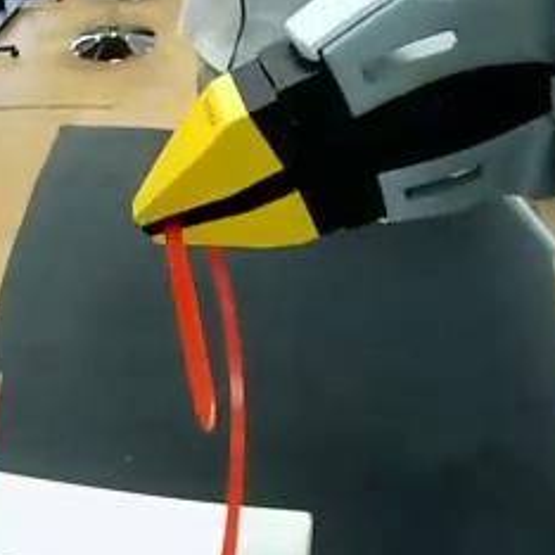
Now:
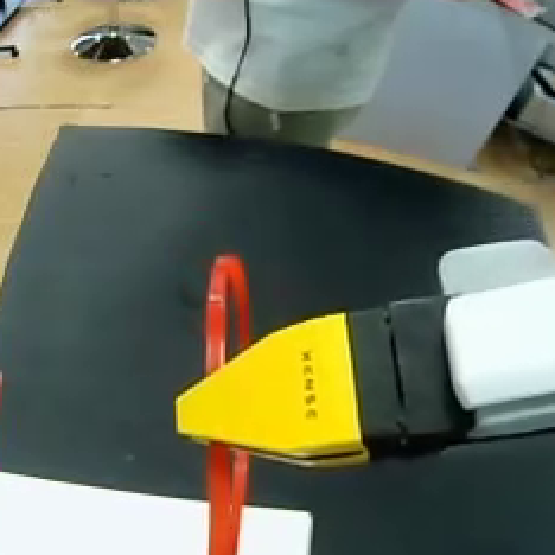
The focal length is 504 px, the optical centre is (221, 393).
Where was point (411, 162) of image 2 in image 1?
hidden
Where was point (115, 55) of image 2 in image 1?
[114, 55]
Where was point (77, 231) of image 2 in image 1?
[76, 231]
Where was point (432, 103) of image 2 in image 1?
hidden
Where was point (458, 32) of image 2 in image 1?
hidden
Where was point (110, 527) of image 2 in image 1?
[109, 528]
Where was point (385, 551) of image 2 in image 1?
[384, 551]
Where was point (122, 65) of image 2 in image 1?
[121, 65]
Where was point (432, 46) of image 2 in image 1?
hidden
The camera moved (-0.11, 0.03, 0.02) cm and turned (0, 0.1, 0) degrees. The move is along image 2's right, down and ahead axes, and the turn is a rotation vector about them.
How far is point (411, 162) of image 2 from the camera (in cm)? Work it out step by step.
In image 1: hidden, so can't triangulate
Estimated depth ≈ 168.7 cm
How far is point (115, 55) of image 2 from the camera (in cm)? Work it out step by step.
In image 1: (114, 55)
Lens distortion: too large to triangulate
Estimated depth ≈ 174.0 cm
